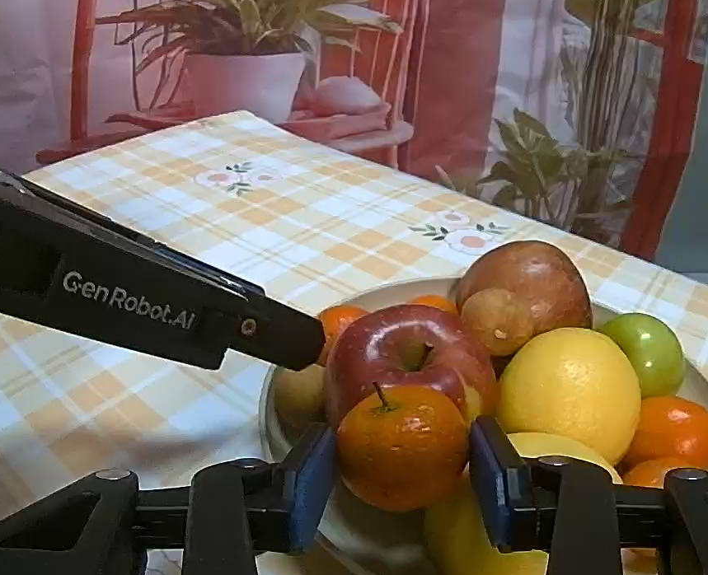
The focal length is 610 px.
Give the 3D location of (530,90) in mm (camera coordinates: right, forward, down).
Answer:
(237, 784, -270)

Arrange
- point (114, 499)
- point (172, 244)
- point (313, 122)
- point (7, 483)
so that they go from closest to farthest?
point (114, 499), point (7, 483), point (172, 244), point (313, 122)

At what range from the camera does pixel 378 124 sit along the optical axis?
0.758 meters

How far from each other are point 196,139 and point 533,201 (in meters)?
0.515

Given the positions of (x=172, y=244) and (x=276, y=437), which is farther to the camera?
(x=172, y=244)

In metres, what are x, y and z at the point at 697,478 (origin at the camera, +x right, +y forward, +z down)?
(0.053, 0.083, 0.030)

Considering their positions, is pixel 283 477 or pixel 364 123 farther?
pixel 364 123

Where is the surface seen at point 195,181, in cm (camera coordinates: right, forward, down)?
(-12.7, 47.7, -8.4)

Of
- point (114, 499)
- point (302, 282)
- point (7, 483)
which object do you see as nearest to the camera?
point (114, 499)

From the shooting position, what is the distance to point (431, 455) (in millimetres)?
132

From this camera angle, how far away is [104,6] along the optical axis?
0.584 meters

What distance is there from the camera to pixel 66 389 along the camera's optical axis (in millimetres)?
264

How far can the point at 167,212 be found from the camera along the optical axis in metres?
0.427

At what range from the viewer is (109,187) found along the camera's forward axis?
0.465 meters

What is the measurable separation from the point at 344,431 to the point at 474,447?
31mm

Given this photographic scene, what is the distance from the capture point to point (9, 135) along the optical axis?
2.035ft

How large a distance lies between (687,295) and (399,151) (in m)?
0.487

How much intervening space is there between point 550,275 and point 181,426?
0.170 metres

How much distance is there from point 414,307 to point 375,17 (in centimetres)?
56.6

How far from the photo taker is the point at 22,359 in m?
0.280

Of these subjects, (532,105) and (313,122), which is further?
(532,105)

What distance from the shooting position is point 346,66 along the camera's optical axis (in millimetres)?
704

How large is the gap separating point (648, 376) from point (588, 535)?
0.181 metres
